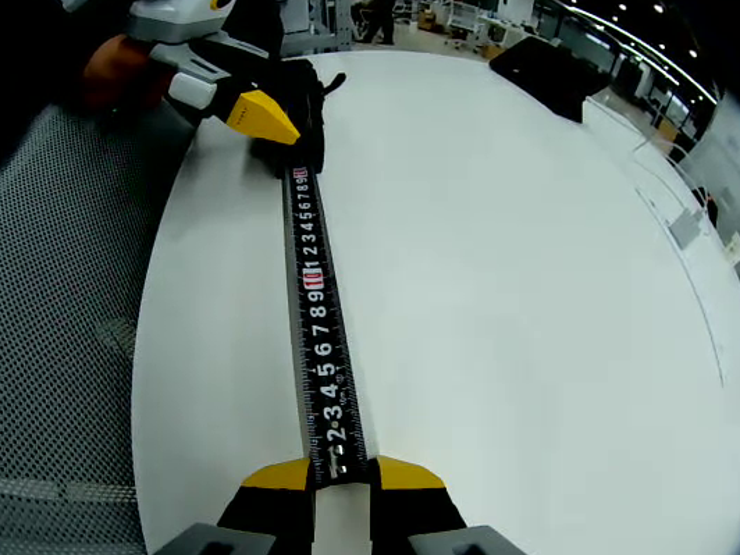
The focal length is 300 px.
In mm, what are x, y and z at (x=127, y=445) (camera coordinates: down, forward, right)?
(97, 109, -144)

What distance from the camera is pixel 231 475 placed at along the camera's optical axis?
107mm

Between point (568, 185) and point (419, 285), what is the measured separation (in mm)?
206

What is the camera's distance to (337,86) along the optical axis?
0.301 meters

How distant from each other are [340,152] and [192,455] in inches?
9.27

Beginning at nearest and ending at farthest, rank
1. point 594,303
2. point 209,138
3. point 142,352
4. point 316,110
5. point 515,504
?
point 515,504, point 142,352, point 594,303, point 316,110, point 209,138

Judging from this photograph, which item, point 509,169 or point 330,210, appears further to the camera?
point 509,169

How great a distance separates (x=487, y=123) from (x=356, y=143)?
0.156 m

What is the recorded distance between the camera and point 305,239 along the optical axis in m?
0.164

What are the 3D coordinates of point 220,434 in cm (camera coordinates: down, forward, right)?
(7.7, 11.8, -7.4)

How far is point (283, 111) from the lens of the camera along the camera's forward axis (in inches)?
6.77

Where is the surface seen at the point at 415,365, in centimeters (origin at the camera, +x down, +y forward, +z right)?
(4.4, 14.2, 2.3)

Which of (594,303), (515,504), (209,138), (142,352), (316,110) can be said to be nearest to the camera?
(515,504)

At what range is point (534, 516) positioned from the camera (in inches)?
3.93

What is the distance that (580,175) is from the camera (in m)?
0.247

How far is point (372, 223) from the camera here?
18.8 centimetres

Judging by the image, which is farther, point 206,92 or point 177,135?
point 177,135

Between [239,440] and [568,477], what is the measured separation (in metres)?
0.183

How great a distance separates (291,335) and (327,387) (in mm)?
41

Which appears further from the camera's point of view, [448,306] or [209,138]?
[209,138]

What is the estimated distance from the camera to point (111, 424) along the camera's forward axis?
109 mm

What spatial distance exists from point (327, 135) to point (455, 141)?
0.115m

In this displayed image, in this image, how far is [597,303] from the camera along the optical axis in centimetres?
16.8
